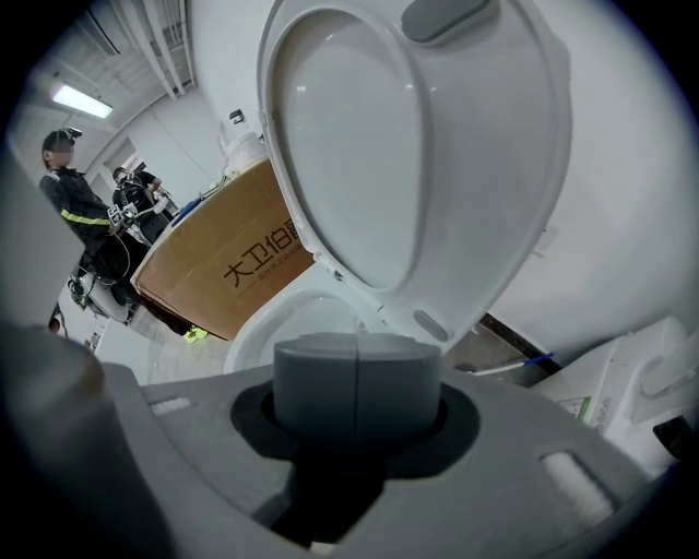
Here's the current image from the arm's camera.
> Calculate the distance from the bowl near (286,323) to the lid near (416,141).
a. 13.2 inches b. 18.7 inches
b
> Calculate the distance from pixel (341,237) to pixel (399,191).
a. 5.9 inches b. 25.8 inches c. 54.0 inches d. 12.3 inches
a
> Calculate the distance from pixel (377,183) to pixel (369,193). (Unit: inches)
0.6 inches.
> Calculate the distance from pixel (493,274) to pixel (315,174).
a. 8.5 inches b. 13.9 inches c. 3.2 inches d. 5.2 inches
a
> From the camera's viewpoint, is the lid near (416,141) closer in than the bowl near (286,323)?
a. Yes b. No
a
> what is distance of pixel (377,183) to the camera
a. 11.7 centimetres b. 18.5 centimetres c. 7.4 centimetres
a
